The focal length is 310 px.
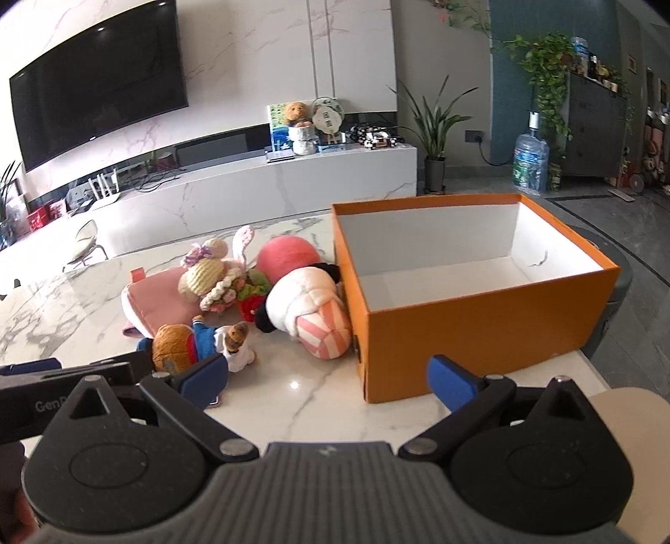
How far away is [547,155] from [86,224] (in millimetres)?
2807

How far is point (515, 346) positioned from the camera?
258 mm

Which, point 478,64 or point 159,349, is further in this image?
point 478,64

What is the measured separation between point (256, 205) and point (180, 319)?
131.0 centimetres

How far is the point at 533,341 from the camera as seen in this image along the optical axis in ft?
0.85

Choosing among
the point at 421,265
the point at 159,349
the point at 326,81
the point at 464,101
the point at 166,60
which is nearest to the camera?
the point at 159,349

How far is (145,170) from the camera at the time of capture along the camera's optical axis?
152.6 cm

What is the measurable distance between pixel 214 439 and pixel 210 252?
31.8cm

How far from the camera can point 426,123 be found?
1604 mm

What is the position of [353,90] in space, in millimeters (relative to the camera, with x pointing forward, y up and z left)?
(1558, 1104, -138)

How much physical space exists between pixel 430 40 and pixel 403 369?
2063mm

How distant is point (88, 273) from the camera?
1.790 feet

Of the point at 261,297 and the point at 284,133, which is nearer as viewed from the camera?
the point at 261,297

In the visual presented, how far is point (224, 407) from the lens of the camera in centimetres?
28.6

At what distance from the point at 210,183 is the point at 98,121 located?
0.80 m

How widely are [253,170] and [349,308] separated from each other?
1355mm

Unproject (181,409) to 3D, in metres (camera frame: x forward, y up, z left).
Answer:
(0.068, -0.032, 0.037)

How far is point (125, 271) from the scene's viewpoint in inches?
20.87

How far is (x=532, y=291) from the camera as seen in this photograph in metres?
0.22

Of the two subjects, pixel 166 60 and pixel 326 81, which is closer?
pixel 166 60

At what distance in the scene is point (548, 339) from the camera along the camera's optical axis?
0.860 feet

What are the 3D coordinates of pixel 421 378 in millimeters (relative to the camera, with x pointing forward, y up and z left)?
(263, -85, -83)

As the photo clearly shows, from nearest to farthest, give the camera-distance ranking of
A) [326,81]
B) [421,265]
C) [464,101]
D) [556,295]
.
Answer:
[556,295] → [421,265] → [326,81] → [464,101]
